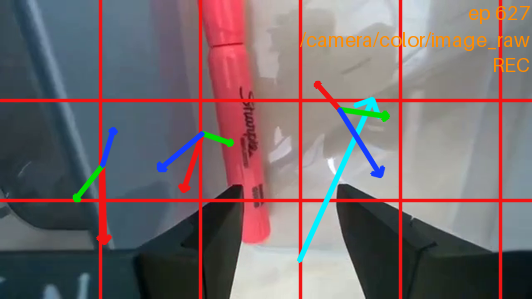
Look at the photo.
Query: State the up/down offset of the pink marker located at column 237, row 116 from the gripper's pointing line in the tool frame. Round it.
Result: Up by 3 centimetres.
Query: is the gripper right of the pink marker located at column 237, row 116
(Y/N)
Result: Y.
